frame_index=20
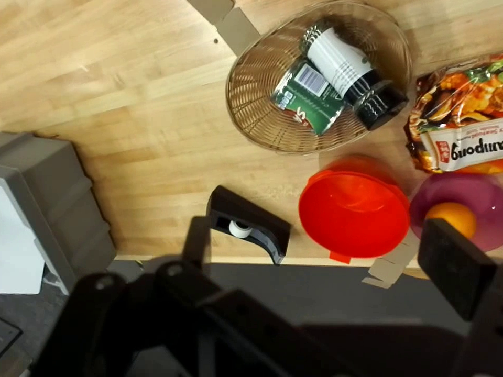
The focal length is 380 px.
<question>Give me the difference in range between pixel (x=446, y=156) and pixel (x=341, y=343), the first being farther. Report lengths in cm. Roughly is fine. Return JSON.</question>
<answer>{"answer_cm": 36}</answer>
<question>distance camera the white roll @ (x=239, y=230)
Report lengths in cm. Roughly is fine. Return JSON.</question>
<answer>{"answer_cm": 62}</answer>
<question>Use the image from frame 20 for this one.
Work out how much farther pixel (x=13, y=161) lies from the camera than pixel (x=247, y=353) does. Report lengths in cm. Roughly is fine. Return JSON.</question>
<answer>{"answer_cm": 57}</answer>
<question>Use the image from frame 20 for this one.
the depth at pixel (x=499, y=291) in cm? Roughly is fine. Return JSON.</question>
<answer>{"answer_cm": 10}</answer>
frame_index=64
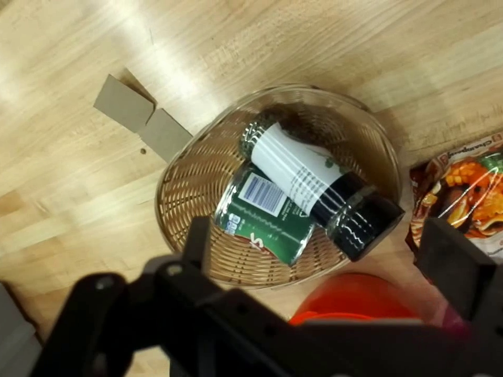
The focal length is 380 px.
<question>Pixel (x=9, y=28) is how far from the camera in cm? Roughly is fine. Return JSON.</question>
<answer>{"answer_cm": 37}</answer>
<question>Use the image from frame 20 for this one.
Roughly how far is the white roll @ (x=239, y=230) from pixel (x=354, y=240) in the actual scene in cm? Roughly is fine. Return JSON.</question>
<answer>{"answer_cm": 18}</answer>
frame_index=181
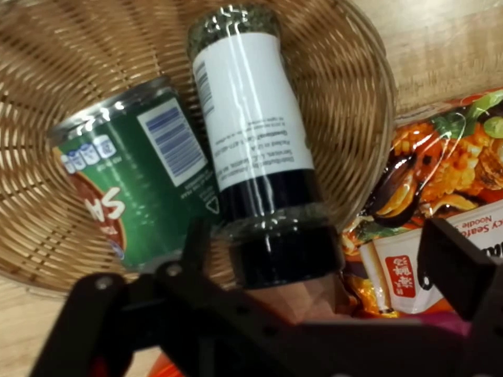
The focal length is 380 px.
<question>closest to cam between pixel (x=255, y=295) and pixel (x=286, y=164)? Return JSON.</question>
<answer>{"answer": "pixel (x=286, y=164)"}</answer>
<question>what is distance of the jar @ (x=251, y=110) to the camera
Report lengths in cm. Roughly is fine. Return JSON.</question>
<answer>{"answer_cm": 16}</answer>
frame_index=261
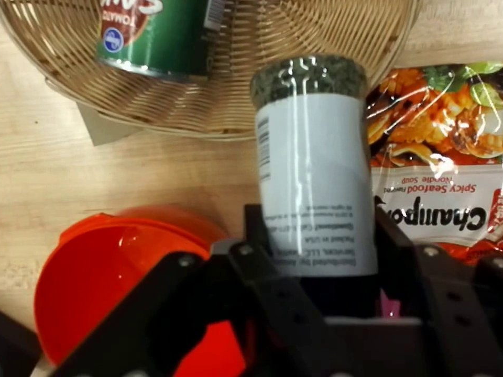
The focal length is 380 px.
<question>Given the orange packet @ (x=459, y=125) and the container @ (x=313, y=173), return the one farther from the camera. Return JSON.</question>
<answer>{"answer": "orange packet"}</answer>
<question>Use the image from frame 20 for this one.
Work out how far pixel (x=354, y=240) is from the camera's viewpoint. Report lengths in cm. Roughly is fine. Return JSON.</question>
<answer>{"answer_cm": 54}</answer>
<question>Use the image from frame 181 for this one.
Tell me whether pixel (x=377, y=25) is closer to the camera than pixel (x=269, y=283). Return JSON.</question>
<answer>{"answer": false}</answer>
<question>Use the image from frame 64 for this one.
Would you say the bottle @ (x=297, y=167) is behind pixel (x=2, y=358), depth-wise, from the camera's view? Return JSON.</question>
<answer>{"answer": false}</answer>
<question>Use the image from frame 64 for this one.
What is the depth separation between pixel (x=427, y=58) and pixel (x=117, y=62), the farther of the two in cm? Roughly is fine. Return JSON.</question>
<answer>{"answer_cm": 8}</answer>
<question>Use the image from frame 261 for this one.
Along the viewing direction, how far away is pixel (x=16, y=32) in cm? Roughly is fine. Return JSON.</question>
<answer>{"answer_cm": 20}</answer>
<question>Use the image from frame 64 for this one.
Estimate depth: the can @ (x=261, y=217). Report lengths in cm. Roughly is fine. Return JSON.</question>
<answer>{"answer_cm": 30}</answer>
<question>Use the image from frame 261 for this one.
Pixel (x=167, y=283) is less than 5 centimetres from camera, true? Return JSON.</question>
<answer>{"answer": false}</answer>
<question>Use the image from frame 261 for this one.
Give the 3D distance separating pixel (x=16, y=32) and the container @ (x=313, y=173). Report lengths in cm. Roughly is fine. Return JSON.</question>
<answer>{"answer_cm": 17}</answer>
